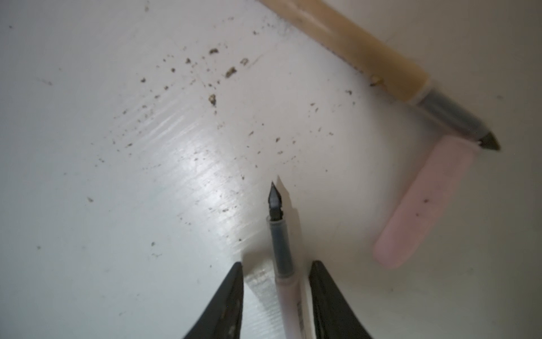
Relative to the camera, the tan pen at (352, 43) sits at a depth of 7.1 centimetres.
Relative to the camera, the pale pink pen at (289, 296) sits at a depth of 9.5 centimetres.
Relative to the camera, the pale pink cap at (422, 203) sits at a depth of 8.5 centimetres.
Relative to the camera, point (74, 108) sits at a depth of 8.6 centimetres.
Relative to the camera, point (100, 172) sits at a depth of 9.1 centimetres.
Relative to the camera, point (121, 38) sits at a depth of 8.0 centimetres.
